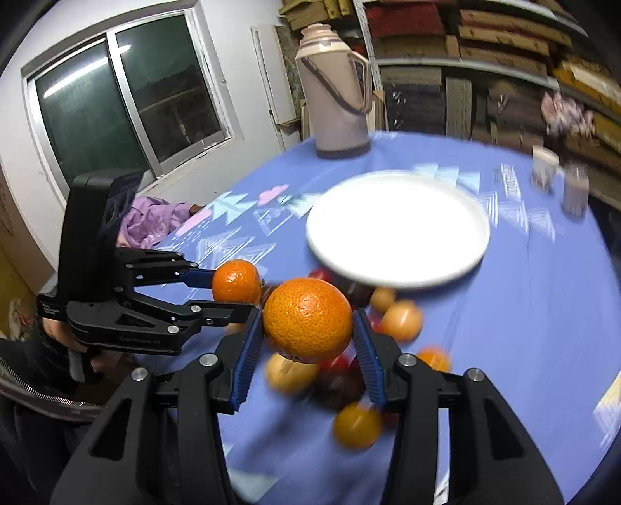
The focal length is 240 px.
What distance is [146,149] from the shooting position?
104.3cm

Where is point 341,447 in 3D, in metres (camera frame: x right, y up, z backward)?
(0.028, -0.155, -0.145)

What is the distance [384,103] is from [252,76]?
2.901ft

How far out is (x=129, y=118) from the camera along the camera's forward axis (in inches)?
35.00

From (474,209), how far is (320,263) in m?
0.240

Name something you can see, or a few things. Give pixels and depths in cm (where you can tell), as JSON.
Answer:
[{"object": "window", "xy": [128, 101]}, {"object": "empty white plate", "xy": [396, 225], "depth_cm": 32.8}, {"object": "beige thermos jug", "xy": [336, 93], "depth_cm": 45.9}]

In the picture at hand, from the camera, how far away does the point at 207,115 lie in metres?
1.270

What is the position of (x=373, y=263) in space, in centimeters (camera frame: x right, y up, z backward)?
(8.1, -1.0, -28.5)

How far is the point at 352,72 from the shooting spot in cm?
45.3

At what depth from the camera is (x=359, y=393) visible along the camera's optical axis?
16.3cm

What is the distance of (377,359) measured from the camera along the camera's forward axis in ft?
0.260

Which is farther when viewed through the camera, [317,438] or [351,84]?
[351,84]

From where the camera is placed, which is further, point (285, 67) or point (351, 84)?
point (285, 67)

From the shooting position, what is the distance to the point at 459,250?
0.261 metres

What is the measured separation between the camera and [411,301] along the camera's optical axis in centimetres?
23.9

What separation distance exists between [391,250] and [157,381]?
28.6 cm

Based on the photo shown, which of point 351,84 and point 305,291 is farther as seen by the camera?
point 351,84

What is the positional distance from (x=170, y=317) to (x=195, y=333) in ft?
0.065
